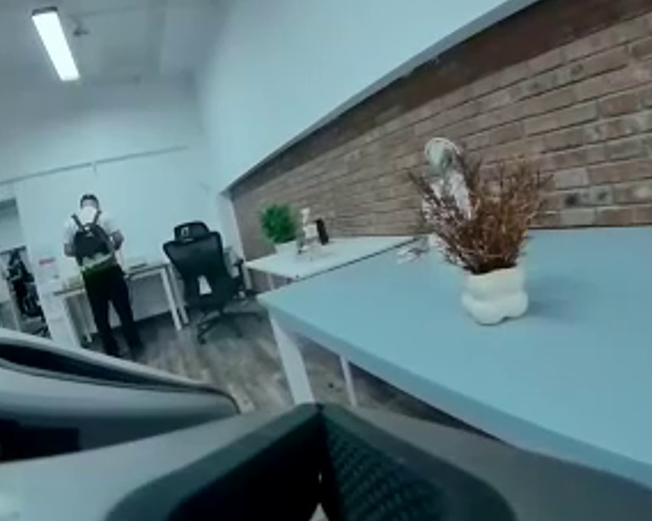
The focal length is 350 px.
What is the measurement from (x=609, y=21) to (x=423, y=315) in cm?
86.9

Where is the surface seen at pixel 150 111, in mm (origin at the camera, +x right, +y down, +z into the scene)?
(-2109, -1773, 3660)

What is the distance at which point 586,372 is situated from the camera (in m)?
0.30

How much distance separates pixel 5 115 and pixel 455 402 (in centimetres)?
500.2

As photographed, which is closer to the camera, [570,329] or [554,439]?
[554,439]

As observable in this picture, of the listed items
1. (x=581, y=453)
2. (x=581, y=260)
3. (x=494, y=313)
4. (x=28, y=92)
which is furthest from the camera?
(x=28, y=92)

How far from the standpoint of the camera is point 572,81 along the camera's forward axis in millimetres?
750

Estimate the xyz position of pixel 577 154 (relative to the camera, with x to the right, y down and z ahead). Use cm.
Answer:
(69.5, -28.3, 80.9)

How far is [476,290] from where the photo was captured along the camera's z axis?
0.48 meters

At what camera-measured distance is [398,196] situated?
1.52 m

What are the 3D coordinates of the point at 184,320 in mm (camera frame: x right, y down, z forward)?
(-1490, 643, 3500)

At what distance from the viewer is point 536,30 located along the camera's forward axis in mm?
778

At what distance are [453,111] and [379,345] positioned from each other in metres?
0.97

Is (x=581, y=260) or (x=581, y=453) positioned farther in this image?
(x=581, y=260)

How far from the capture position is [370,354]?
50.4cm

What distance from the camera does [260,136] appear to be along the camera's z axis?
7.899 feet

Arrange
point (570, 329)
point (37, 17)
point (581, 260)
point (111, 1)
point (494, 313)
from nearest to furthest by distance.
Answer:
1. point (570, 329)
2. point (494, 313)
3. point (581, 260)
4. point (37, 17)
5. point (111, 1)

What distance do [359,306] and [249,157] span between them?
2340 mm

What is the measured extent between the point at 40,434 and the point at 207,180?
4.25m

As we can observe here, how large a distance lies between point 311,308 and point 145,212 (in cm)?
364.3

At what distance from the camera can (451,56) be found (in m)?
1.05

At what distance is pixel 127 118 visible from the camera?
3563 mm
